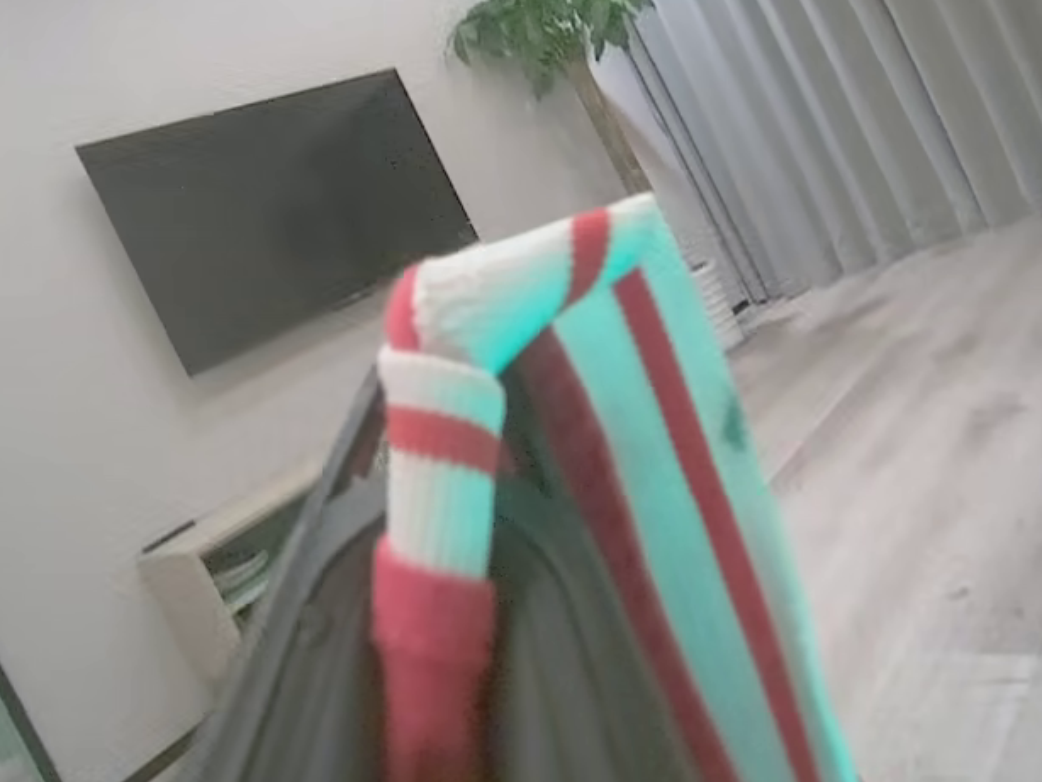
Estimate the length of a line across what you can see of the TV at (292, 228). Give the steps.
Real span: about 72.0 cm
Edges: (236, 107), (331, 309)
Span in the image = sqrt((331 - 236)^2 + (309 - 107)^2) = 223 px
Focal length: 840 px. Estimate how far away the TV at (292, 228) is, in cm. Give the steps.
Depth = focal length * real span / span in the image = 840 * 72.0 / 223 = 271.2 cm
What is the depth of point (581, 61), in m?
3.539
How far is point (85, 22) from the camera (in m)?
2.550
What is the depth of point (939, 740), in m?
1.025
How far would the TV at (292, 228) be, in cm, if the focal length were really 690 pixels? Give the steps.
Depth = focal length * real span / span in the image = 690 * 72.0 / 223 = 222.8 cm
